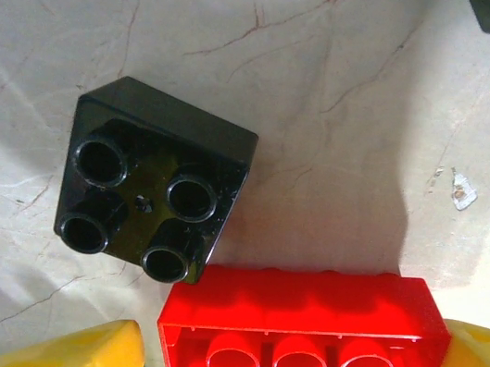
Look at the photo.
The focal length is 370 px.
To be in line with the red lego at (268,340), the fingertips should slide 4 millimeters to the left.
